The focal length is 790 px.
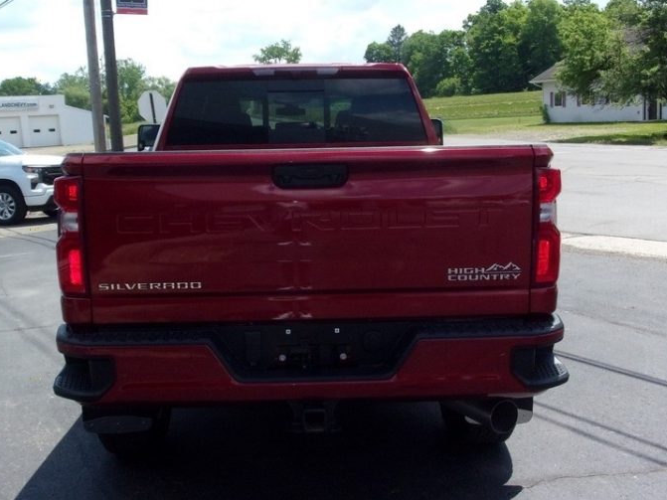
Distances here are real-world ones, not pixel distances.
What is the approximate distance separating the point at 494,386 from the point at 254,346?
39.9 inches

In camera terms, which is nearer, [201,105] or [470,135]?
[201,105]

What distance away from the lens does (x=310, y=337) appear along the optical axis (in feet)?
10.9

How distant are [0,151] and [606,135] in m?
31.0

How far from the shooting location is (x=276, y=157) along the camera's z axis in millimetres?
3196

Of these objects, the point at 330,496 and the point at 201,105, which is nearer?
the point at 330,496

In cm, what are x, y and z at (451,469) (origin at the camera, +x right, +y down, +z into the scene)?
(61, 114, 413)

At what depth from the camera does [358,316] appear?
3302 mm

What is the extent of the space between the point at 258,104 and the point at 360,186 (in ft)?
6.82

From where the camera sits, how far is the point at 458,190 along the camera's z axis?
3226mm

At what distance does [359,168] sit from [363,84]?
6.98ft

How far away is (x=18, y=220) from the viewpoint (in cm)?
1600

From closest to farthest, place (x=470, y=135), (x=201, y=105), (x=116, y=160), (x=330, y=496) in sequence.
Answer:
(x=116, y=160)
(x=330, y=496)
(x=201, y=105)
(x=470, y=135)

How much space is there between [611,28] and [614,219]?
106 ft

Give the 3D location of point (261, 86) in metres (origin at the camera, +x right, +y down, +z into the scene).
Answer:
(-0.46, -1.05, 5.05)

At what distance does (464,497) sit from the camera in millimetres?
3798

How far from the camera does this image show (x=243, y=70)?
4.96 meters

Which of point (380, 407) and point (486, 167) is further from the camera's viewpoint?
point (380, 407)

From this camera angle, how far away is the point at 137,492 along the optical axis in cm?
388

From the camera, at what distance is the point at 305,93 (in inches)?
200

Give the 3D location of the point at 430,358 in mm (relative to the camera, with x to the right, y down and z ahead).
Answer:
(401, 446, 3270)

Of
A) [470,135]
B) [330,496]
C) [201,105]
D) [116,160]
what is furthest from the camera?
[470,135]

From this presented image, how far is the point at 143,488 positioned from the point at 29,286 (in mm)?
5932
